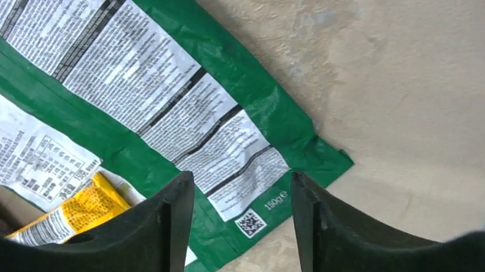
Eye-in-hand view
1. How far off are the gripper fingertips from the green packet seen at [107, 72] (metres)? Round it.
0.09
